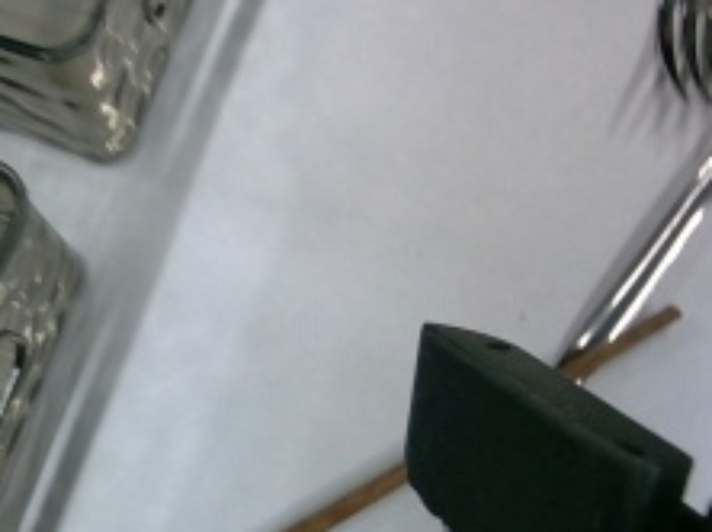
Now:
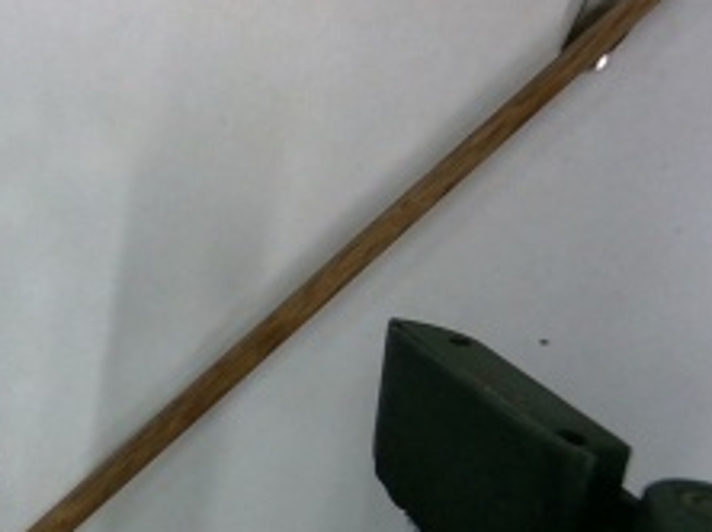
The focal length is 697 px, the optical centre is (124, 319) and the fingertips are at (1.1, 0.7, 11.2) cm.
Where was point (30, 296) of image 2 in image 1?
[176, 447]
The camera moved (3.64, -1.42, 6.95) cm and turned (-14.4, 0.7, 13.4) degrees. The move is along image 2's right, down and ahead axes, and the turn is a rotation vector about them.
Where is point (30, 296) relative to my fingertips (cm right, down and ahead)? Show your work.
In image 1: (176, 447)
Lens distortion: small
Corrected for the turn = (176, 447) rotated by (14.4, -0.7, -13.4) degrees = (174, 258)
Shift in x = 174 - 30 = 144 px
Pixels from centre = 174 - 124 = 50 px
Depth = (focal length * move right - pixels from centre * move ahead) / shift = (697 * 3.64 - 50 * 6.95) / 144 = (2537.08 - 347.5) / 144 = 2189.58 / 144 = 15.2 cm
Right of the camera = (x - centre x) * depth / focal length = (30 - 124) * 15.2 / 697 = -2.0 cm
Down from the camera = (y - centre y) * depth / focal length = (296 - 319) * 15.2 / 697 = -0.5 cm
From the fingertips = (right, down, depth) - fingertips = (-2.0, -0.5, 15.2) - (1.1, 0.7, 11.2) = (-3.1, -1.2, 4.0) cm
Would the fingertips close on that exact spot? no
